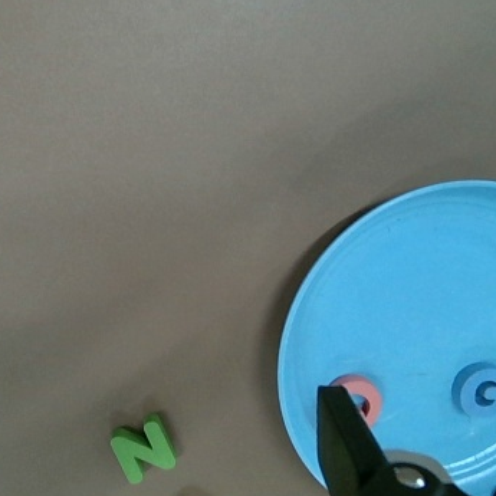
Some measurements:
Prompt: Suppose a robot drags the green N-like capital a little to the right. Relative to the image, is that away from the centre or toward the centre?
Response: toward the centre

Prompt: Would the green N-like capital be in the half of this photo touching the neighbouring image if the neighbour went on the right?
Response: no

